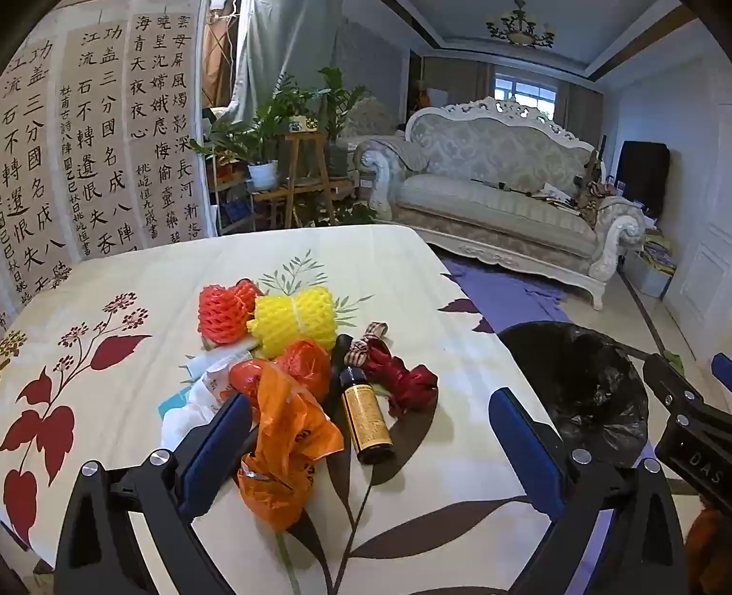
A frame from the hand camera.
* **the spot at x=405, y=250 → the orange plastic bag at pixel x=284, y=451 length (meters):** 0.350
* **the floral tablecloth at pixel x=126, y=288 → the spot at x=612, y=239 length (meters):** 2.047
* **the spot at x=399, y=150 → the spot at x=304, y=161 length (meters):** 0.692
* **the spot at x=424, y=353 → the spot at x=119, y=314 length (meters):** 0.373
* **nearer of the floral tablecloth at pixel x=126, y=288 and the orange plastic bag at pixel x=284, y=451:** orange plastic bag
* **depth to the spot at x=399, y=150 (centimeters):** 174.7
